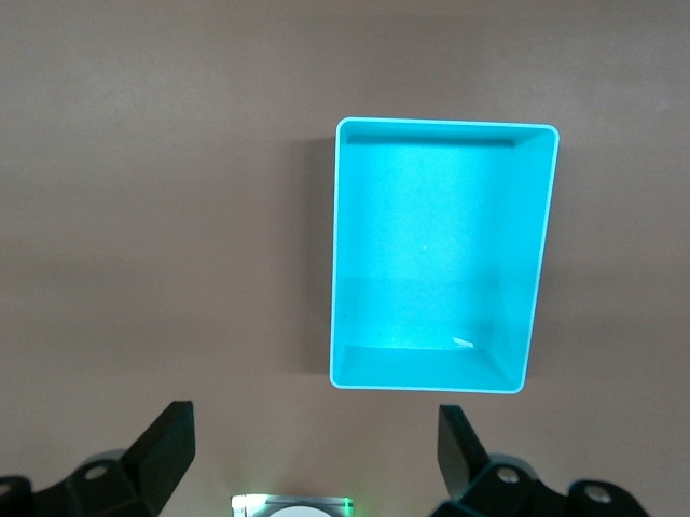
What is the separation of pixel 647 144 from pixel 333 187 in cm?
42.7

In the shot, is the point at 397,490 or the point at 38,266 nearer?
the point at 38,266

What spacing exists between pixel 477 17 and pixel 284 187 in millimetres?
331

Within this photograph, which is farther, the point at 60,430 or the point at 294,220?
the point at 60,430

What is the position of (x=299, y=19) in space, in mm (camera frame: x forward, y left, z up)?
(528, 62, 307)

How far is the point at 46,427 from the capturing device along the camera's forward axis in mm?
654

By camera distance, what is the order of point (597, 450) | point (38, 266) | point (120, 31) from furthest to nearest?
point (597, 450) → point (38, 266) → point (120, 31)

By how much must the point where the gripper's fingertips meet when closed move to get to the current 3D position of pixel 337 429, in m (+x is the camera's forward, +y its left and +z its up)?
(0.486, 0.004, -0.204)

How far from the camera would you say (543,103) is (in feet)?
1.794

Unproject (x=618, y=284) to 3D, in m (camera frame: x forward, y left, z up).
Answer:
(0.596, -0.390, -0.035)

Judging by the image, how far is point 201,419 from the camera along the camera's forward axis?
649 mm

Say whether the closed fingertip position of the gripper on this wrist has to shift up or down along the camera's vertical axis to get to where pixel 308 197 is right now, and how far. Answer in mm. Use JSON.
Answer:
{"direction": "up", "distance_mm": 146}

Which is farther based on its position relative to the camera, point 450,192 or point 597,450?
point 597,450

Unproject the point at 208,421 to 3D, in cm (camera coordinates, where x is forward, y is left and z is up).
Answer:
(65.0, 21.7, -25.3)

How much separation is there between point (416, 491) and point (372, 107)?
1.956 feet

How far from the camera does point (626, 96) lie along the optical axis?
21.40 inches

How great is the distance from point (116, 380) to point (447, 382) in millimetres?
495

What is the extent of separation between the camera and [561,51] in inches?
20.99

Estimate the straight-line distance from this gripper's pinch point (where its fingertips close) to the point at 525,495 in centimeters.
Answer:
8.5

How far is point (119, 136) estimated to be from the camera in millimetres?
560

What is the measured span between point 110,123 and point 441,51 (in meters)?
0.449

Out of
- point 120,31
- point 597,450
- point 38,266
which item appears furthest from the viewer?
point 597,450

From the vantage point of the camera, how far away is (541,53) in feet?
1.752

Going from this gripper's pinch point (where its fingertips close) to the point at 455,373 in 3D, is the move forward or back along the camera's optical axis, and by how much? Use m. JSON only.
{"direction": "forward", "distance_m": 0.390}

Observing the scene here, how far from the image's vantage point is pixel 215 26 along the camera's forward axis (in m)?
0.530

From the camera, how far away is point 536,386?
2.067 feet

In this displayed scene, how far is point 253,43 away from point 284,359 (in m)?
0.439
